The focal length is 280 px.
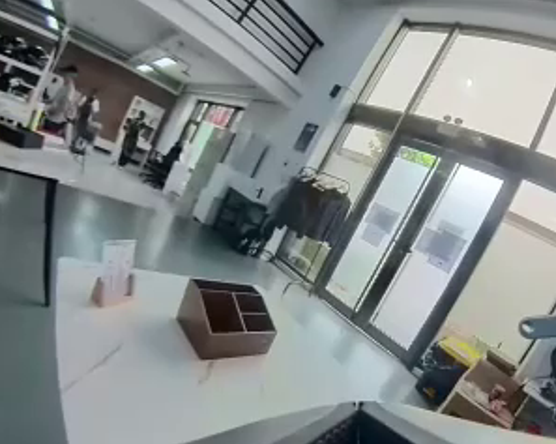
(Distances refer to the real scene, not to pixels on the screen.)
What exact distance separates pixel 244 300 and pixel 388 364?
2569 mm

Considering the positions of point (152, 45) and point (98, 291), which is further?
point (152, 45)

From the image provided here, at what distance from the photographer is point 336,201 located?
344.1cm

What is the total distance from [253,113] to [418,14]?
3428 mm

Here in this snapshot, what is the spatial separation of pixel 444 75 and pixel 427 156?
1355 millimetres

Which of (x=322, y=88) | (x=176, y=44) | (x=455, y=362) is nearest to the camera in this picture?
(x=455, y=362)

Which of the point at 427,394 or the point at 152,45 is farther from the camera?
the point at 152,45

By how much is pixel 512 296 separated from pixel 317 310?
2237mm

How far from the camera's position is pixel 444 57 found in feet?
11.362

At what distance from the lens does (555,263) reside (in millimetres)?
1936

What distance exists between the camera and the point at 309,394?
60.1 cm

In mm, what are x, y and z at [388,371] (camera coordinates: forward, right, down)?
(2429, 1063, 1506)

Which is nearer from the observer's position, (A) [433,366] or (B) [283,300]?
(A) [433,366]

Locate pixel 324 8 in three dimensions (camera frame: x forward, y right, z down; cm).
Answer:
(465.5, 64.7, -392.4)

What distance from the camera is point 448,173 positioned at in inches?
116.85

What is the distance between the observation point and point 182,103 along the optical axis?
7009 millimetres

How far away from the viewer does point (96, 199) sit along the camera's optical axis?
3787 millimetres

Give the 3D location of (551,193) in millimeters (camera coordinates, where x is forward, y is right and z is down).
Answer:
(2125, 2801, -417)

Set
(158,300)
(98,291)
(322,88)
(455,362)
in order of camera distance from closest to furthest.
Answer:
(98,291) < (158,300) < (455,362) < (322,88)

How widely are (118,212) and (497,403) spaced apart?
14.956 ft

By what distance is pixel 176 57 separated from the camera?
5115mm

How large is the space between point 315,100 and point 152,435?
477.6 centimetres

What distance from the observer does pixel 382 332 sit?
9.916 feet
